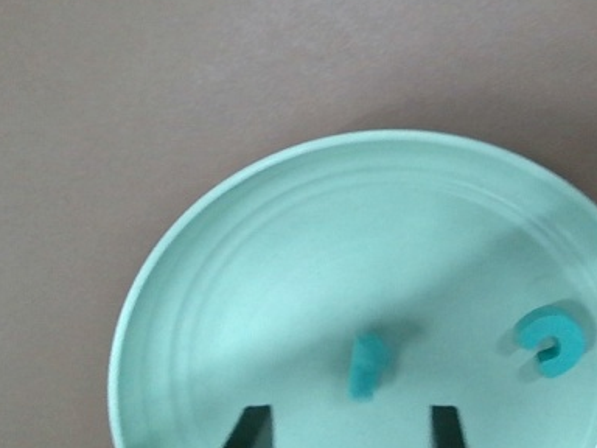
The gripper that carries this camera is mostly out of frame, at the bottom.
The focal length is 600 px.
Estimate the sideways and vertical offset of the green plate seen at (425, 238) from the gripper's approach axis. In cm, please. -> right: 2.4, up: 4.7
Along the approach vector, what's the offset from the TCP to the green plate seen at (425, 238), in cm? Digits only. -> 5.7
